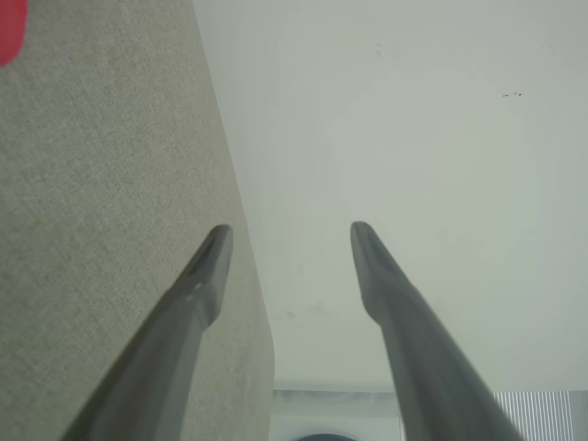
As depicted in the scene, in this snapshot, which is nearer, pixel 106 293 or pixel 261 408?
pixel 106 293

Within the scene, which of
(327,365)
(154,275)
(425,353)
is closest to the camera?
(425,353)

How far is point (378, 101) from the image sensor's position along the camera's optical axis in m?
0.566

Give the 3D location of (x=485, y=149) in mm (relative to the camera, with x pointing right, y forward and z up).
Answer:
(404, 609, 150)

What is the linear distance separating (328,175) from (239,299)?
361 mm

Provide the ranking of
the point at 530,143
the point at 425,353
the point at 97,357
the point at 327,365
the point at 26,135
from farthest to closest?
the point at 327,365 > the point at 530,143 > the point at 97,357 > the point at 26,135 > the point at 425,353

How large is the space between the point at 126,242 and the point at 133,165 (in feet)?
0.170

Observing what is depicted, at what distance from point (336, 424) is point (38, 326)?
139.6cm

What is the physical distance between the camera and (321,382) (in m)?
1.177

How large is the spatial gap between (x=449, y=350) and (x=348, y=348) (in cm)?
108.8

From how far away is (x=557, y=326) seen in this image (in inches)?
34.91

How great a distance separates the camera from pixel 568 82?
520 millimetres

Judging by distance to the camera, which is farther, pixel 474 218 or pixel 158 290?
pixel 474 218

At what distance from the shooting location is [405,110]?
1.875 feet

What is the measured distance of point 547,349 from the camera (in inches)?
35.45

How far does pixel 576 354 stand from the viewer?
89.4 cm

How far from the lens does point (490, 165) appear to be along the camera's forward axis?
2.062ft

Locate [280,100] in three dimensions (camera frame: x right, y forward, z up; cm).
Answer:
(-2.7, 57.5, 23.4)

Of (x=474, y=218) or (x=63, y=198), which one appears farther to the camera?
(x=474, y=218)

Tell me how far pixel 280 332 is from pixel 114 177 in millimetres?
925

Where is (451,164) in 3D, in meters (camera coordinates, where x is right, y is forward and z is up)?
(0.342, 0.634, 0.122)

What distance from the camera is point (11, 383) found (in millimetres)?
130

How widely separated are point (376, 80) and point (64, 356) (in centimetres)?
57.8
